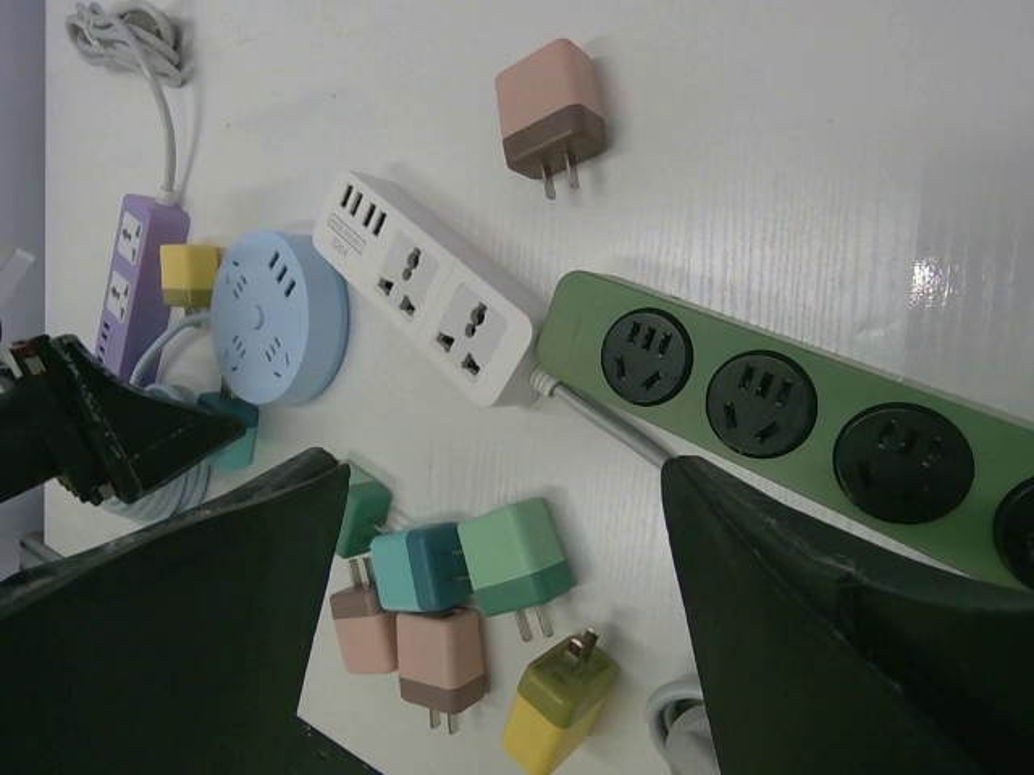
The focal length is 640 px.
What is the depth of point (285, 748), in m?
0.11
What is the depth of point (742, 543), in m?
0.10
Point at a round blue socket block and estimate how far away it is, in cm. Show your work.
Location: (278, 297)
Opposite edges: (280, 233), (280, 402)
Apparent size = 402 - 233 = 169 px
True size: about 10.0 cm
Depth = focal length * true size / apparent size = 640 * 10.0 / 169 = 37.9 cm
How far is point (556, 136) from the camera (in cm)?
26.1
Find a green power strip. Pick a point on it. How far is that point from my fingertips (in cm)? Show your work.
Where the fingertips would meet: at (502, 462), depth: about 14.9 cm
Green power strip: at (989, 448), depth: about 17.6 cm
Ahead = object depth - fingertip depth = 17.6 - 14.9 = 2.7 cm
Right of the fingertips: about 13.6 cm
Down from the fingertips: about 0.0 cm
Straight-line distance = sqrt(ahead^2 + right^2 + down^2) = sqrt(2.7^2 + 13.6^2 + 0.0^2) = 13.9 cm
